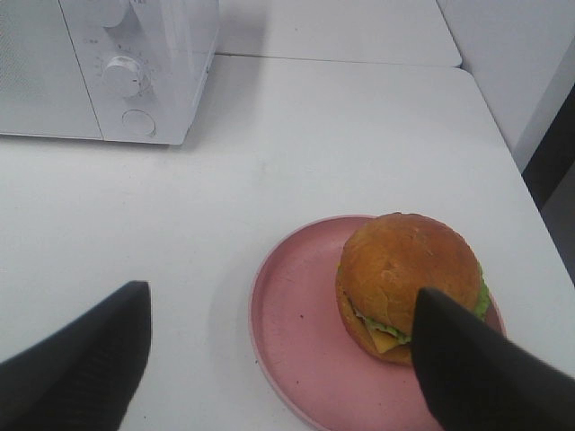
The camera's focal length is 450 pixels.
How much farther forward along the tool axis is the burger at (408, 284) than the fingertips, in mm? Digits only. 158
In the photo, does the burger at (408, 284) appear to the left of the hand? no
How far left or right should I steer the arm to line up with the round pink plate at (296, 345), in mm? 11 to the right
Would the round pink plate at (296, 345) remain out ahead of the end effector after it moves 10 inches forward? no
